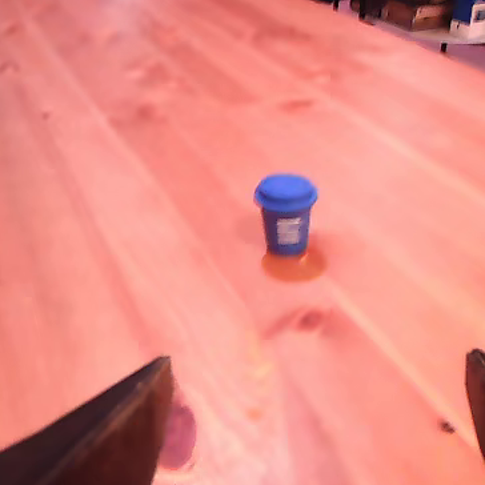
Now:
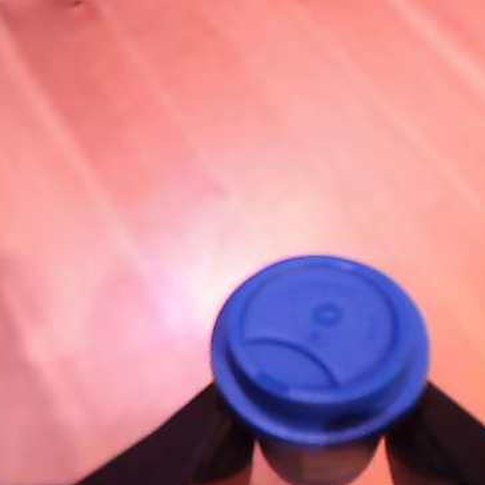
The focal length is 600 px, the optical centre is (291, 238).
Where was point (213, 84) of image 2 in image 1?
[230, 146]
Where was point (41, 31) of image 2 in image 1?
[133, 128]
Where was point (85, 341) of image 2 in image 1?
[143, 239]
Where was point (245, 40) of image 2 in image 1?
[252, 130]
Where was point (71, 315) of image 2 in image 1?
[136, 230]
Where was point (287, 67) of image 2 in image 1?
[275, 139]
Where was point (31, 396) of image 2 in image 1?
[110, 258]
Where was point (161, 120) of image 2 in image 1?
[198, 160]
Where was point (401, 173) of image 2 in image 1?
[338, 180]
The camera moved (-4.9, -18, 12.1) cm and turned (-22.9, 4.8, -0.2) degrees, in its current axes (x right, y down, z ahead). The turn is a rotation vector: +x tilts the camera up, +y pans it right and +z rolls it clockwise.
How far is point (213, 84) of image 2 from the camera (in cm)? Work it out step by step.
In image 1: (230, 146)
Lens distortion: small
Corrected for the turn = (230, 146) rotated by (22.9, -4.8, 0.2) degrees = (165, -135)
Shift in y = -135 - 84 = -219 px
Pixels from centre = -135 - 238 = -373 px
Depth = (focal length * move down - pixels from centre * move ahead) / shift = (600 * (-18) - (-373) * 12.1) / (-219) = (-10800 - (-4513.3)) / (-219) = -6286.7 / (-219) = 28.7 cm
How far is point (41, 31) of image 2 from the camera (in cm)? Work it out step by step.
In image 1: (133, 128)
Lens distortion: small
Corrected for the turn = (133, 128) rotated by (22.9, -4.8, 0.2) degrees = (44, -165)
Shift in y = -165 - 31 = -196 px
Pixels from centre = -165 - 238 = -403 px
Depth = (focal length * move down - pixels from centre * move ahead) / shift = (600 * (-18) - (-403) * 12.1) / (-196) = (-10800 - (-4876.3)) / (-196) = -5923.7 / (-196) = 30.2 cm
